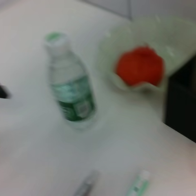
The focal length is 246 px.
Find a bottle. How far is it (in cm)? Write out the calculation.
Position in the image: (71, 87)
Edge pixels: (49, 86), (88, 75)
Size in pixels = √((88 - 49)² + (86 - 75)²) = 41 px
Physical size ≈ 5.7 cm
Distance from the camera = focal length · physical size / size in pixels = 246 · 5.7 / 41 = 34.2 cm
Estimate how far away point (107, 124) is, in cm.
42.2
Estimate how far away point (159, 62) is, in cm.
43.6
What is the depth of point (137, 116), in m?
0.421
